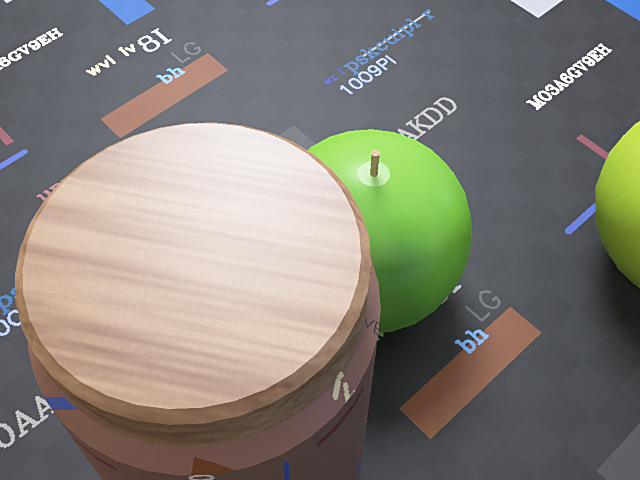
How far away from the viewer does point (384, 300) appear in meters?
0.261

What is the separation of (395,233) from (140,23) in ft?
0.663

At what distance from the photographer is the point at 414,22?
39.3cm

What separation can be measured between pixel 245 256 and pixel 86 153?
215mm

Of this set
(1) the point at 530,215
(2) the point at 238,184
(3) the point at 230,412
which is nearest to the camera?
(3) the point at 230,412

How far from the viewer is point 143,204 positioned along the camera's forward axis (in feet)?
0.530

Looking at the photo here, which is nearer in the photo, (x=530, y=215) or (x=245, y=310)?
(x=245, y=310)

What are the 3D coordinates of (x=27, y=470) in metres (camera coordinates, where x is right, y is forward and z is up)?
(-0.097, 0.274, -0.076)

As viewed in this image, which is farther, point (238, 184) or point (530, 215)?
point (530, 215)

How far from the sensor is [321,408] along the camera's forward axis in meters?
0.157

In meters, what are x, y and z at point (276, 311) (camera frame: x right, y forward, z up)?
(-0.008, 0.149, -0.013)

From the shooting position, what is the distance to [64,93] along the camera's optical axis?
36.8 centimetres

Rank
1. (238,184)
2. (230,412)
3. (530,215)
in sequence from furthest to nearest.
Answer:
1. (530,215)
2. (238,184)
3. (230,412)

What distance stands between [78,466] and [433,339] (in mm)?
130

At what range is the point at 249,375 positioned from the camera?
14.2 centimetres

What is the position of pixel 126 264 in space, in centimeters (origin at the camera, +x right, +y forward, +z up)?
(-3.6, 15.4, -0.5)

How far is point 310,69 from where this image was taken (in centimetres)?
37.6

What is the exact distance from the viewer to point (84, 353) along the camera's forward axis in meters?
0.144

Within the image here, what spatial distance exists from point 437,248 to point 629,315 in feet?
0.310

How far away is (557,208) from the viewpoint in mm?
333

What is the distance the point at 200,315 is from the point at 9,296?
18.9 cm
